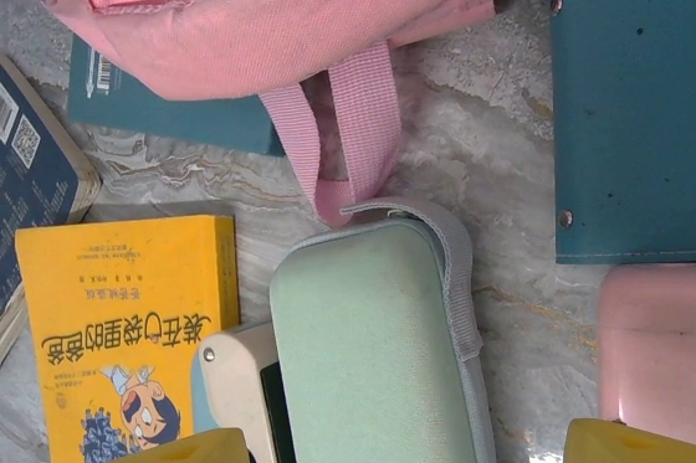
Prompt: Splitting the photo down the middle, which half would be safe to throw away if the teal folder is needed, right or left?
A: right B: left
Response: B

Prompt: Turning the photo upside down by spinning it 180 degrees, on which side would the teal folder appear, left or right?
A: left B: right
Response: A

